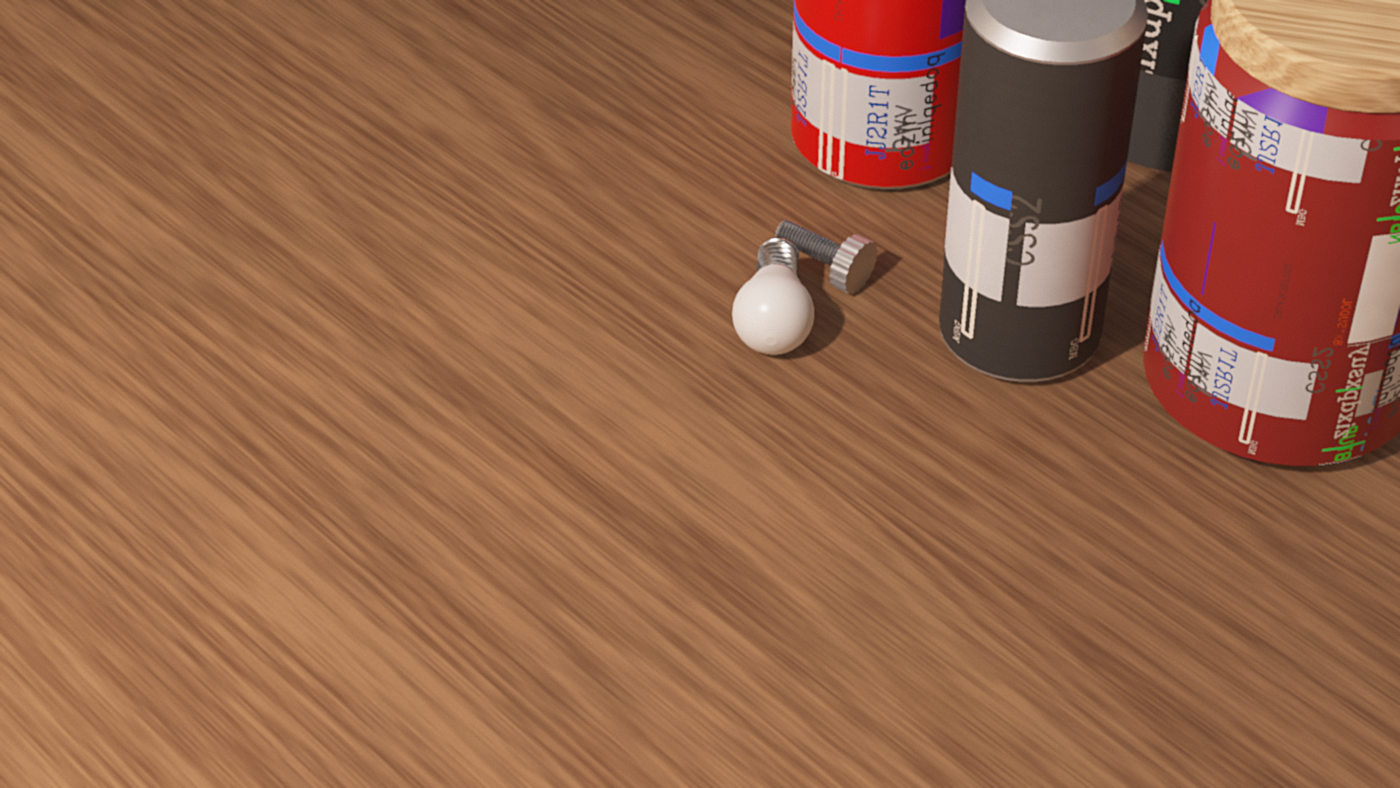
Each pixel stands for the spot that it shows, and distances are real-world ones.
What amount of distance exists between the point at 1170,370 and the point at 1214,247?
58mm

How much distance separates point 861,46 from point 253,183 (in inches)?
8.66

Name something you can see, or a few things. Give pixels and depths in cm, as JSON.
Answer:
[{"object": "bulb", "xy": [774, 301], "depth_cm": 80.4}, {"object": "can", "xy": [1037, 181], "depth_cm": 75.0}]

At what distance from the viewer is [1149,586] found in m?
0.75

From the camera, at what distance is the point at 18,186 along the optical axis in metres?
0.89

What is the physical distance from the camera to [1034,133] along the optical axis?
29.06 inches

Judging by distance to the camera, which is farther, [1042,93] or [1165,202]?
[1165,202]

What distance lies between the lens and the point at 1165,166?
0.89 m

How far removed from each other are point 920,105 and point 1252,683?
238 mm

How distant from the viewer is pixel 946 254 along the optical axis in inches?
31.53

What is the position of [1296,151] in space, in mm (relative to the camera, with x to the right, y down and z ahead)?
(165, -67, 698)

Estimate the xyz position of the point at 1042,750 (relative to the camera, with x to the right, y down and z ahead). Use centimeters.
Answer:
(9.6, 10.0, 70.5)

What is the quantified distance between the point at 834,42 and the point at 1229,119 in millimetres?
174

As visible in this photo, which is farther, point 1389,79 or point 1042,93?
point 1042,93

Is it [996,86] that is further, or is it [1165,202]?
[1165,202]

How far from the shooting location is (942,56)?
84.2 centimetres

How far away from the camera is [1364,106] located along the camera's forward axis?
2.248ft

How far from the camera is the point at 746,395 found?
0.81 m
